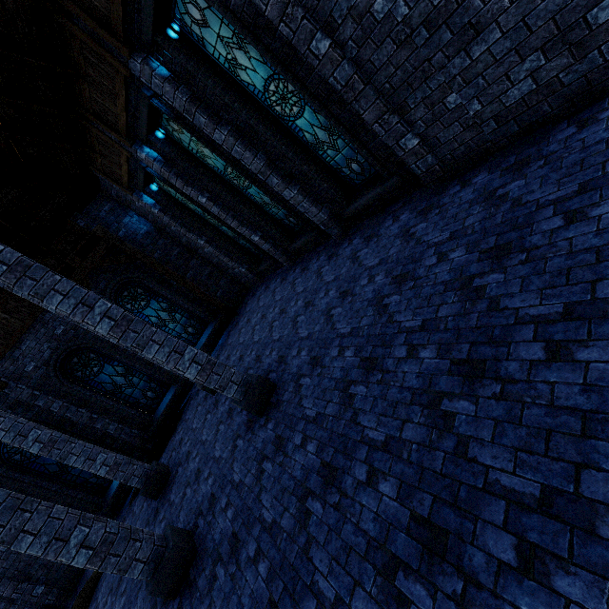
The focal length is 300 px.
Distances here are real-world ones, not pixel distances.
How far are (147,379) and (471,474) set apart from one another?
41.4 feet

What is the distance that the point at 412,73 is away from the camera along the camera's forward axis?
4.24 m

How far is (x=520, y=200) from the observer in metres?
3.73

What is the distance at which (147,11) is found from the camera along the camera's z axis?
5.13m

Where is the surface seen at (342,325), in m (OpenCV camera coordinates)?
(0.68, 0.39, 5.53)

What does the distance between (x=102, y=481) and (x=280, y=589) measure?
437 inches

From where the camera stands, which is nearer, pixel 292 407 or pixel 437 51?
pixel 437 51

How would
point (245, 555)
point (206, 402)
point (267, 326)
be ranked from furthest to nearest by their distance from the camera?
point (206, 402), point (267, 326), point (245, 555)

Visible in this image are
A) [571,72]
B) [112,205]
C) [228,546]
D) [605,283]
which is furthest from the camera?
[112,205]

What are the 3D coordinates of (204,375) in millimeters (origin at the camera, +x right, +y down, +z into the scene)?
(-1880, 1328, 5703)

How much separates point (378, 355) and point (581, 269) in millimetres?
2352

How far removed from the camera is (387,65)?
4281 mm

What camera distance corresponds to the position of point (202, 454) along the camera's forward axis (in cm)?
760

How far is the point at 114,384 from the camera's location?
11773 millimetres

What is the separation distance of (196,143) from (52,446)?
8.50 metres

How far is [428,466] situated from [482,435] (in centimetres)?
58

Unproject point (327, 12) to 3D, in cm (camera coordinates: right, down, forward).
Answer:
(31, -388, 405)

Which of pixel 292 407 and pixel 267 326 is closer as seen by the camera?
pixel 292 407

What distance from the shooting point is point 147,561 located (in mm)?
4902

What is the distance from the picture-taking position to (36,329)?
34.7 feet

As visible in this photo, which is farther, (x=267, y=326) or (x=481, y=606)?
(x=267, y=326)

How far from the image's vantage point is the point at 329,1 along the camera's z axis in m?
3.95

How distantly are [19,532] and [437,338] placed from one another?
6250 millimetres
